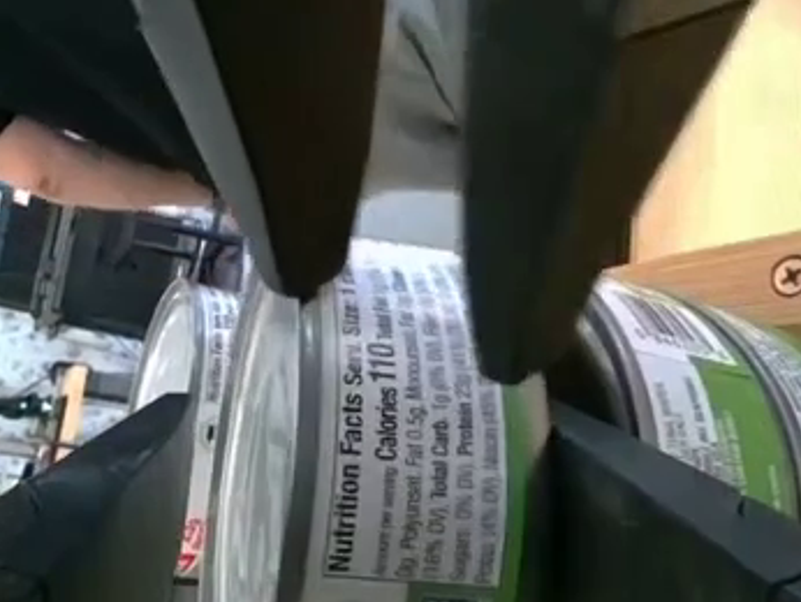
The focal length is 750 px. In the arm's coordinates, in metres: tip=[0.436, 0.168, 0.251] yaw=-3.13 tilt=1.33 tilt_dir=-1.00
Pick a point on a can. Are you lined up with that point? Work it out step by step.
Can: pixel (366, 556)
Going straight down, the gripper lands at: (362, 420)
Gap right in the image ≈ 0.012 m
Gap up in the image ≈ -0.024 m
Image right, in the arm's axes = (cos(yaw), sin(yaw)) = (cos(-3.13), sin(-3.13)) = (-1.000, -0.012)
Image up, in the arm's axes = (-sin(yaw), cos(yaw)) = (0.012, -1.000)
Move = gap right · image right + gap up · image up = 0.012 · (-1.000, -0.012) + (-0.024) · (0.012, -1.000) = (-0.012, 0.024) m
Goal = tip + move = (0.436, 0.168) + (-0.012, 0.024) = (0.424, 0.192) m
Length of the move = √((-0.012)² + 0.024²) = 0.027 m
Lined up (within 0.02 m)? 0.027 ≥ 0.02, so no
